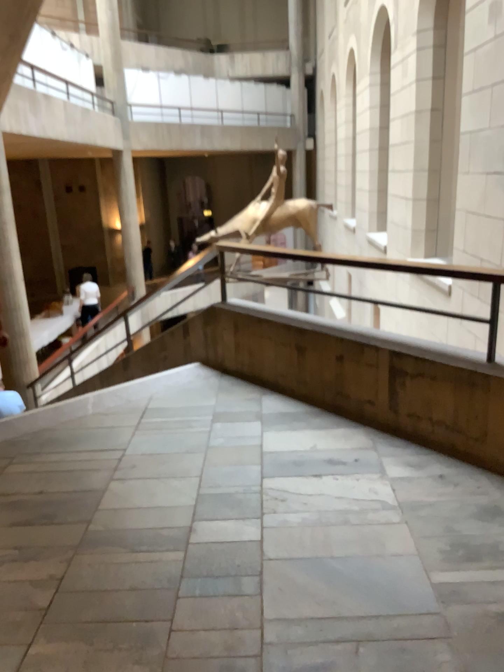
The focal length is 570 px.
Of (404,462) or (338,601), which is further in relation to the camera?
(404,462)

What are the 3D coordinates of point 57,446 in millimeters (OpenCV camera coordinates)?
(-1110, 676, 3252)

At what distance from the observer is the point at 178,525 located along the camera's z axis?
8.01 feet

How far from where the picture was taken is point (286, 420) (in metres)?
3.41

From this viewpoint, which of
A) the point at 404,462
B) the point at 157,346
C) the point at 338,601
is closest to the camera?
the point at 338,601

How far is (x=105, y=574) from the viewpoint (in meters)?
2.16

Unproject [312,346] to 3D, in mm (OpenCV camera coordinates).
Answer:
(379, 110, 3492)

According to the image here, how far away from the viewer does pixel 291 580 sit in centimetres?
207

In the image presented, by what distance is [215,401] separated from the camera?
377 centimetres

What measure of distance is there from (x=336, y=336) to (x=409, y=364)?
52 centimetres

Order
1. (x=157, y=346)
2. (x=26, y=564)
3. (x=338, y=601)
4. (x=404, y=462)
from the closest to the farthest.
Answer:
1. (x=338, y=601)
2. (x=26, y=564)
3. (x=404, y=462)
4. (x=157, y=346)

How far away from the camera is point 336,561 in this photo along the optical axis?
215 centimetres

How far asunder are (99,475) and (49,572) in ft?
2.38

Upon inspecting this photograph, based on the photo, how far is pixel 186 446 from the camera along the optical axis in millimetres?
3150

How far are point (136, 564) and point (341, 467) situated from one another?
1.10m

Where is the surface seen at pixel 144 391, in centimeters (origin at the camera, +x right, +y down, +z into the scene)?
(-76, 45, 406)

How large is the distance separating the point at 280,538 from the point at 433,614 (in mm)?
659

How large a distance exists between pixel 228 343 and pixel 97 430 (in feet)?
3.87

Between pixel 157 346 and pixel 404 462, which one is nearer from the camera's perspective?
pixel 404 462

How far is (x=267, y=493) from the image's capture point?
2.63 metres

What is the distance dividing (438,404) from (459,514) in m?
0.64

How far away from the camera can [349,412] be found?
3.34 metres

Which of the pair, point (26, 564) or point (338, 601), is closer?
point (338, 601)
